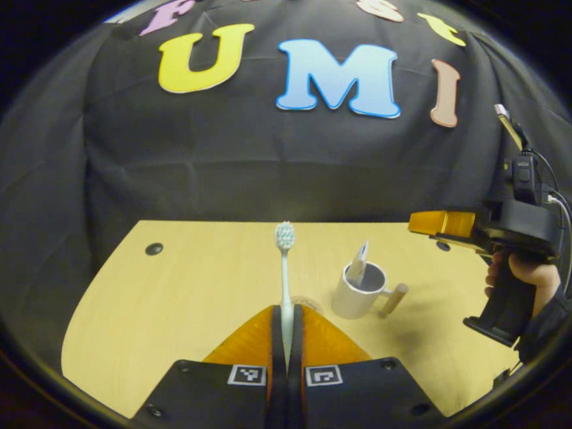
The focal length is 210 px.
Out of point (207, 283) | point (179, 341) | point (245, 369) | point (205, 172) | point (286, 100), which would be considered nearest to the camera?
point (245, 369)

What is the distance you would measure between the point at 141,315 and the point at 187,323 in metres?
0.122

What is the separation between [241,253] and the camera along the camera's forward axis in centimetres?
55.3

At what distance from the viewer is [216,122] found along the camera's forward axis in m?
0.572

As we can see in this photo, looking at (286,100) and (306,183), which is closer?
(286,100)

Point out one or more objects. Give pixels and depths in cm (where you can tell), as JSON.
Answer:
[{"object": "light wooden desktop", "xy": [183, 308], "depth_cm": 36.7}, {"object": "toothpaste tube", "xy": [359, 262], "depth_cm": 33.1}, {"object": "white cup", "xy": [357, 294], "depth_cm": 32.2}, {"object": "pale toothbrush", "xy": [285, 268]}, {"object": "coaster", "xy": [314, 303]}]

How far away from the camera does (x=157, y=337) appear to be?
289 millimetres

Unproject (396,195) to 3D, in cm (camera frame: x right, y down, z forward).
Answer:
(41.5, -8.6, 71.2)

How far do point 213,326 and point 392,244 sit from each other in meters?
0.575

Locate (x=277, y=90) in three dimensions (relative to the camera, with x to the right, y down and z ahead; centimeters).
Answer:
(-2.8, -42.0, 52.1)

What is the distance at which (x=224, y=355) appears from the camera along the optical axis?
0.072 m

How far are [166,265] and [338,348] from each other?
0.537 metres

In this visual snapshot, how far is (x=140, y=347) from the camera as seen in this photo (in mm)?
254

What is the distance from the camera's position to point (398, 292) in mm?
327

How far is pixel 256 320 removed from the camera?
11.2 cm

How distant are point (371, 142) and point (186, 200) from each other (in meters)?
0.694

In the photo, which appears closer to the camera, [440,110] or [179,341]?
[179,341]

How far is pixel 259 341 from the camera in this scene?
8.7cm
